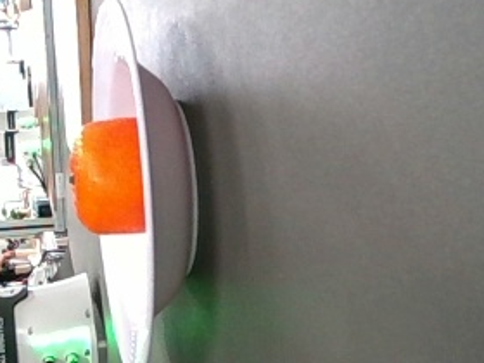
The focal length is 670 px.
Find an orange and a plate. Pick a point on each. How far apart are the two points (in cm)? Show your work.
Orange: pixel (109, 177), depth: about 34.3 cm
Plate: pixel (168, 180), depth: about 31.2 cm
Gap in the image plane: about 3.5 cm
Depth gap = 34.3 - 31.2 = 3.1 cm
Distance = sqrt(gap in the image plane^2 + depth gap^2) = sqrt(3.5^2 + 3.1^2) = 4.7 cm
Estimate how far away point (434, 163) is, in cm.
14.9
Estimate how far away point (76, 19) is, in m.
0.78
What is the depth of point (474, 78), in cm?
13.4
